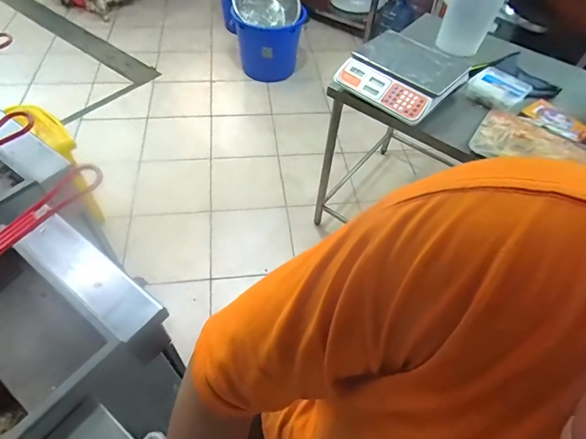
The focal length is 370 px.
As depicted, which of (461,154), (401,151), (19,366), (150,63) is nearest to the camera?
(19,366)

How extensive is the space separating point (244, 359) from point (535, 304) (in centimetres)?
20.9

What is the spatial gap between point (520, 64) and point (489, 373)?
1.53 meters

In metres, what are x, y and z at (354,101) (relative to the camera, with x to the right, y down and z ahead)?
(0.205, -0.393, 1.220)

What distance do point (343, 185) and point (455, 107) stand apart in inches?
33.94

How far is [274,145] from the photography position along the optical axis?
2.28 metres

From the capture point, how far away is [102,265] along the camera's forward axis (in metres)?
0.73

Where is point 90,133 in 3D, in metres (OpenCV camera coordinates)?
(-1.212, -0.518, 2.188)

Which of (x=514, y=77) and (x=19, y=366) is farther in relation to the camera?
(x=514, y=77)

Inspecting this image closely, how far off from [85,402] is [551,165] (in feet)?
2.40

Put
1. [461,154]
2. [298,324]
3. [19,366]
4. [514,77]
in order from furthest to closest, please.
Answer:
1. [514,77]
2. [461,154]
3. [19,366]
4. [298,324]

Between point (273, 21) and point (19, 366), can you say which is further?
point (273, 21)

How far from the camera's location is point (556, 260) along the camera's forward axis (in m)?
0.16

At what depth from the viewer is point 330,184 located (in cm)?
205.4

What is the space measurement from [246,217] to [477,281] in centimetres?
174.3

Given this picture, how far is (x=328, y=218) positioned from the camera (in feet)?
6.02

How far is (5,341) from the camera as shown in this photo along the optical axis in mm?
705

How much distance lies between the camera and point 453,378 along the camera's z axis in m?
0.18

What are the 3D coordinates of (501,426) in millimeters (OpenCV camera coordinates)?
(102, 101, 178)

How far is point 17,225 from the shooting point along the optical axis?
1.640ft

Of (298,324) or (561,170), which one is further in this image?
(298,324)

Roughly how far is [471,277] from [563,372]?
0.05m

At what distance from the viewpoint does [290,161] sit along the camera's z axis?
7.211ft
